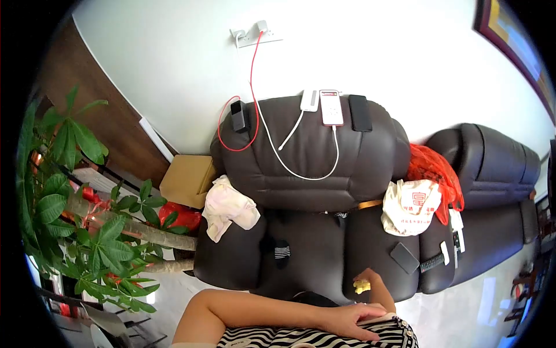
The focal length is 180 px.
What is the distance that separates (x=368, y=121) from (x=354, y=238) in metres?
0.58

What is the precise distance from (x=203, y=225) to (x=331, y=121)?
2.606 feet

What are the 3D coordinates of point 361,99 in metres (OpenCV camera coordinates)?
(0.284, -0.320, 0.599)

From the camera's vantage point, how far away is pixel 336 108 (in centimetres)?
60.6

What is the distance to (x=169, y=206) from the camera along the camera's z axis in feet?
3.75

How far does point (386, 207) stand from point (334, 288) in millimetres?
494

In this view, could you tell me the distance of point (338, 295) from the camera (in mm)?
757

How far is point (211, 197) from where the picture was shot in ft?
2.70

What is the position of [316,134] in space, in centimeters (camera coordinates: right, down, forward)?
(10.3, -17.3, 63.3)

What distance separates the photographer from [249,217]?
0.89 m

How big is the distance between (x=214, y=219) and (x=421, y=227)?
101.8 cm

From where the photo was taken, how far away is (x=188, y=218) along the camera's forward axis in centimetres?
110.0

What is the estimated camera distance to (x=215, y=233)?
82.4 centimetres

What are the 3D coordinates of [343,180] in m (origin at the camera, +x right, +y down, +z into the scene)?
(0.242, -0.005, 0.757)

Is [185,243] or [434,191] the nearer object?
[434,191]

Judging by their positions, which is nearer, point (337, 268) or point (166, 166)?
point (337, 268)

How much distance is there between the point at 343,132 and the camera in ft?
2.03

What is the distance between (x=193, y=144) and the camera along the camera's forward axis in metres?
1.31

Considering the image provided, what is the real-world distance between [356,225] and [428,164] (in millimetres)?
495

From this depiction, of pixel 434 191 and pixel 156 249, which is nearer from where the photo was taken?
pixel 434 191

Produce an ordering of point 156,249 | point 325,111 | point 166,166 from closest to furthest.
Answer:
point 325,111, point 156,249, point 166,166

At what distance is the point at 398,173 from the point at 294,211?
56.4cm

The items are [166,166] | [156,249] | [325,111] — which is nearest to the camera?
[325,111]
